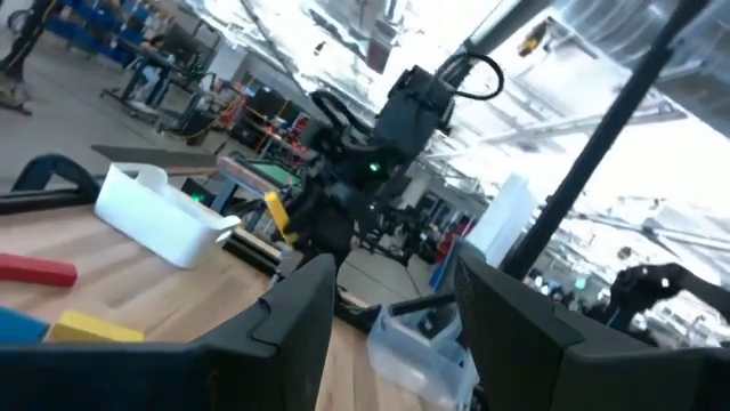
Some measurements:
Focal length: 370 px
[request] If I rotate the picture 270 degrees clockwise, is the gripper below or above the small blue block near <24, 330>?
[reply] above
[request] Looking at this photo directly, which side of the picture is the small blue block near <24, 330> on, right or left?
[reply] left
